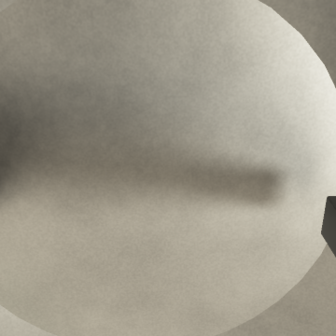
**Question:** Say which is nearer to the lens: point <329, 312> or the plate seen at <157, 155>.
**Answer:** plate seen at <157, 155>

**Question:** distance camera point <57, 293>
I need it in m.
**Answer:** 0.147

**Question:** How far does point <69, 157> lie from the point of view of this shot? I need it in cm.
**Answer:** 12.8

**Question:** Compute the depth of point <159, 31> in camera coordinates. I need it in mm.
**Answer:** 115

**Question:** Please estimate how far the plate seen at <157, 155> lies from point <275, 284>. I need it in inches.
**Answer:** 2.4

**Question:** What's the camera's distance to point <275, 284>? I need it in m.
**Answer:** 0.151

